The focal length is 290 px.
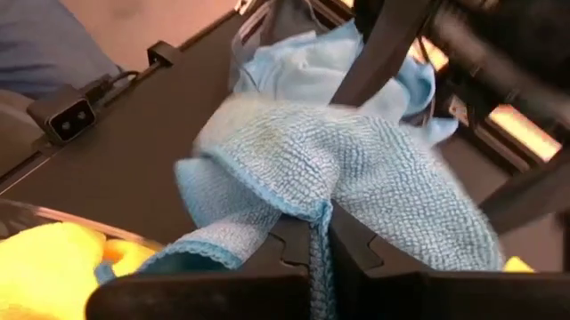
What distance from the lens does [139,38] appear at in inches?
53.32

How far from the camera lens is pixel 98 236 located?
20.8 centimetres

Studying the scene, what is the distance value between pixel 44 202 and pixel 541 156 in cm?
83.0

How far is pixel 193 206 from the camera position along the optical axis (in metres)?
0.106

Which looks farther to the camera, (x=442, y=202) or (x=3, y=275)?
(x=3, y=275)

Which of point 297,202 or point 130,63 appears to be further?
point 130,63

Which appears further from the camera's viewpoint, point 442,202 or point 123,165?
point 123,165

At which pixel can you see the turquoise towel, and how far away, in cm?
(303,200), 8.9 cm

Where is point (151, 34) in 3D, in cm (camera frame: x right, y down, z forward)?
(-65.3, -62.0, 138.7)

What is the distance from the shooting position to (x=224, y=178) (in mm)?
101

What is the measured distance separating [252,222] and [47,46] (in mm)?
703

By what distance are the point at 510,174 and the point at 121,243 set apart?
0.663 m

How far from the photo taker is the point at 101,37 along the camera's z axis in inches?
50.89

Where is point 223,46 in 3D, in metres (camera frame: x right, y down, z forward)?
(-0.098, -0.180, 0.449)

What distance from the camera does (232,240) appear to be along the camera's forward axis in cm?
8.1

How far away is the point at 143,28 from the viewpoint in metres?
1.383

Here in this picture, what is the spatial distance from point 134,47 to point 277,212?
4.990 feet

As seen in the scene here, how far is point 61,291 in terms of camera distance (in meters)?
0.174
